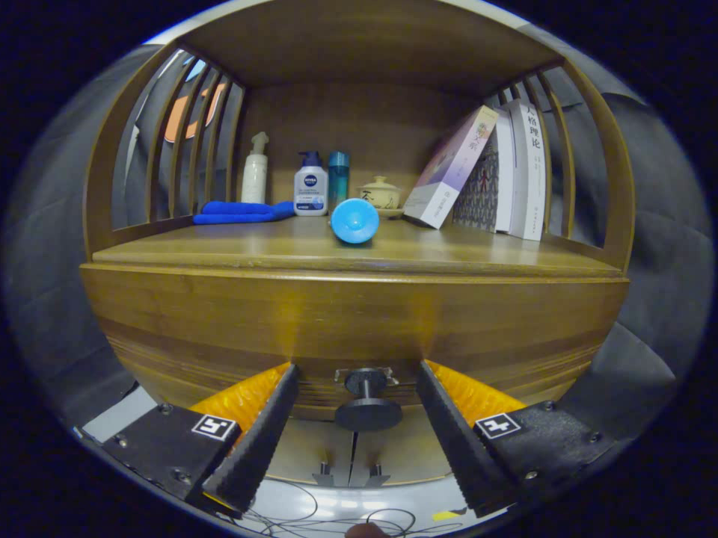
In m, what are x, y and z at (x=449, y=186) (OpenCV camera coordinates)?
(0.117, -0.124, 0.280)

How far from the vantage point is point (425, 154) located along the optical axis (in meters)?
0.445

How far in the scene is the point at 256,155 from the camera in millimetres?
401

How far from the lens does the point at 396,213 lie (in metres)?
0.397

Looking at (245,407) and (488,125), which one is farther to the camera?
(488,125)

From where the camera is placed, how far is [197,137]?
10.52 inches

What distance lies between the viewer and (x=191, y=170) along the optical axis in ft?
0.931

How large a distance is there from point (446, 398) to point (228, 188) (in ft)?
1.720

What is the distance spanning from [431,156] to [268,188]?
0.356 meters

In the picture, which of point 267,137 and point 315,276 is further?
point 267,137

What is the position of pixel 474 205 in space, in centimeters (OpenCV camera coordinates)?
(19.6, -12.4, 36.3)

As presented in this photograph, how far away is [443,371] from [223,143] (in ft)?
1.832

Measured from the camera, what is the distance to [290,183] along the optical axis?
46.6 cm

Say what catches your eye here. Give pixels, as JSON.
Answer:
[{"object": "countertop", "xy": [473, 250]}, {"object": "drawer", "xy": [354, 321]}]

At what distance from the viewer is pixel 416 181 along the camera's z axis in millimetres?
466

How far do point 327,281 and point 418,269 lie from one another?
0.153 feet

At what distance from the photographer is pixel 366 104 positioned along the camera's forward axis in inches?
15.81

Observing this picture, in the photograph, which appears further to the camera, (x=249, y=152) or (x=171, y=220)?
(x=249, y=152)
